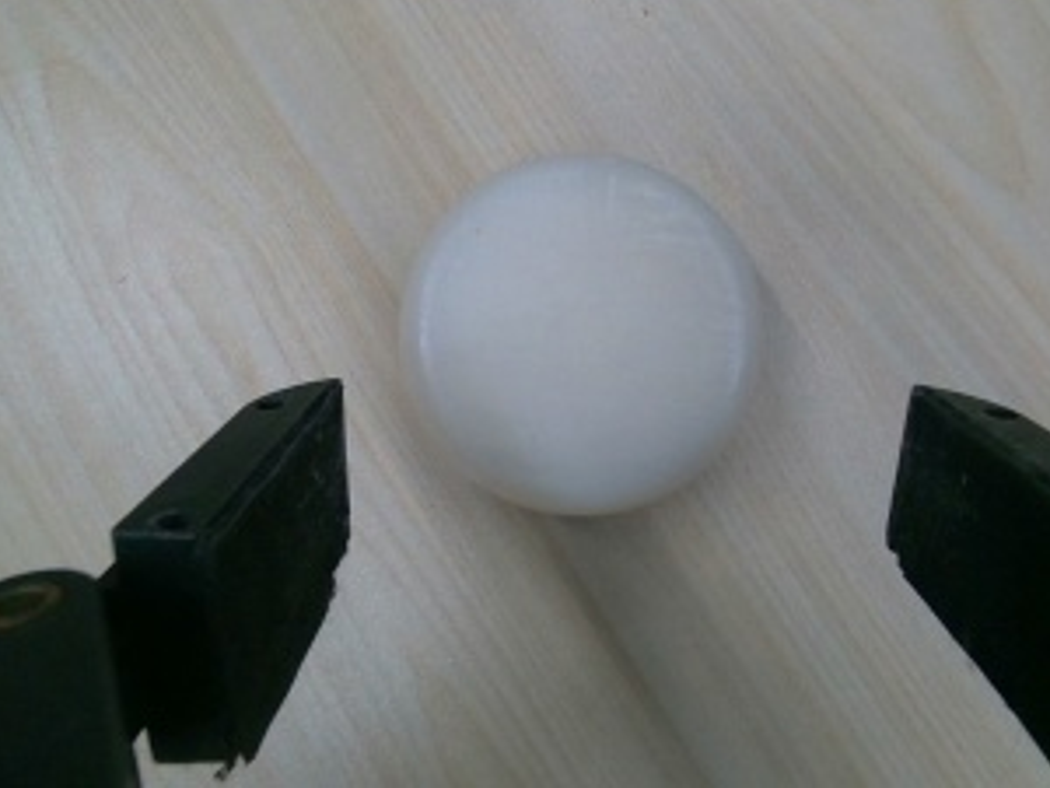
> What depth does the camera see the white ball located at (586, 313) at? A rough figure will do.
The depth is 0.13 metres.
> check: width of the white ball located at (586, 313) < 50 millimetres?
nope
